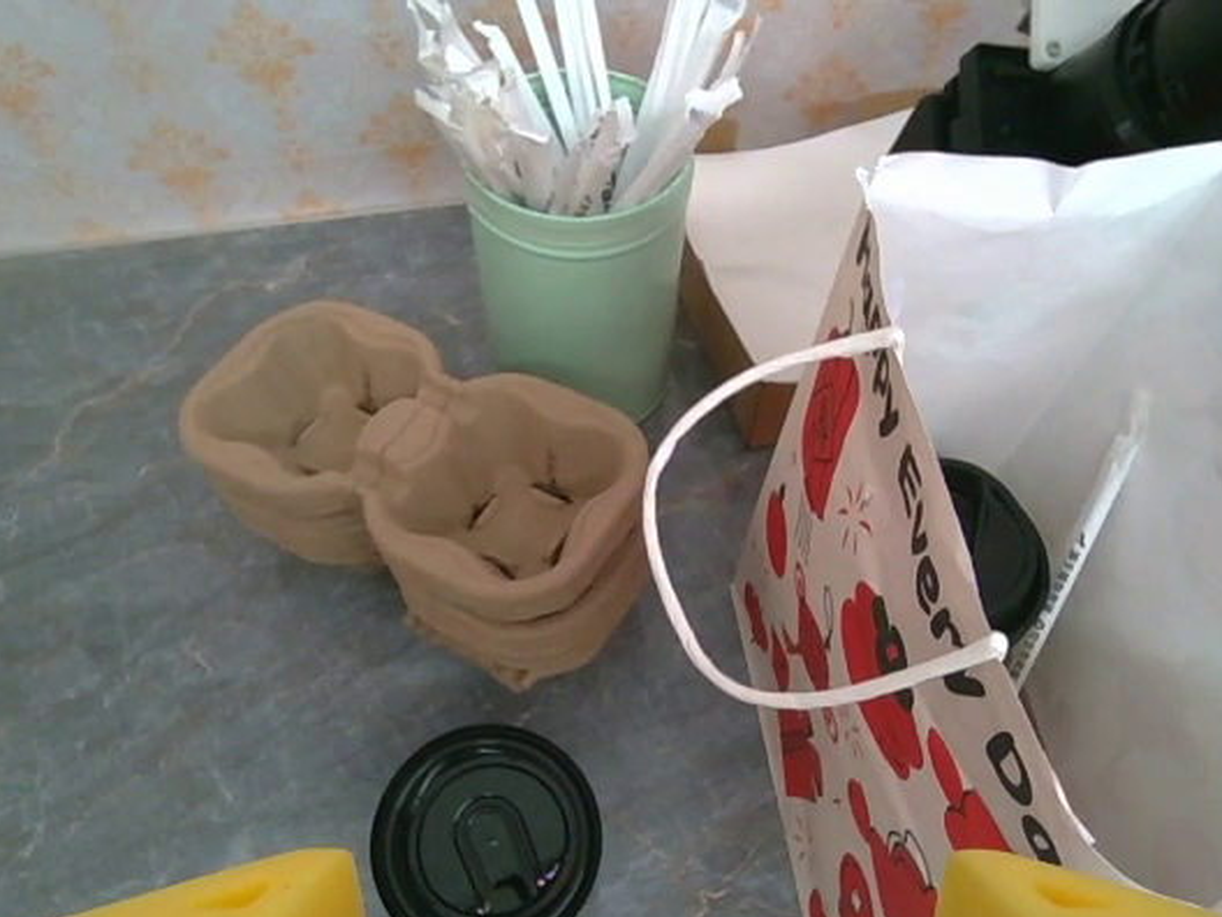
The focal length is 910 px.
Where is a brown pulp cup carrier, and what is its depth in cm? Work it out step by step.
Pixel: (491, 487)
Edges: (235, 349), (637, 593)
Apparent size = sqrt((637 - 235)**2 + (593 - 349)**2) = 470 px
Physical size ~ 22.0 cm
Depth = focal length * physical size / apparent size = 910 * 22.0 / 470 = 42.6 cm
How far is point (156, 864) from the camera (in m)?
0.401
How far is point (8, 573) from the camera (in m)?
0.465
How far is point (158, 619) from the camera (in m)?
0.456
